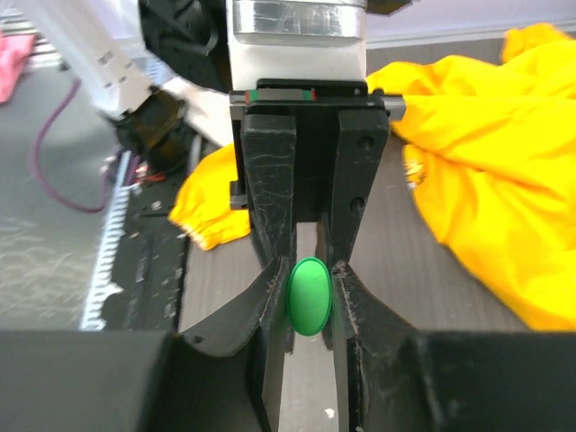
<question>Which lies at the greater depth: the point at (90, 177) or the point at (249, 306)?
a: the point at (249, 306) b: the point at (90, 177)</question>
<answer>b</answer>
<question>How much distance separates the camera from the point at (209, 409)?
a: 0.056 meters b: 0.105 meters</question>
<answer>a</answer>
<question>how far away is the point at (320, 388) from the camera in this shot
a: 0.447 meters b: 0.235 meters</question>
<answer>a</answer>
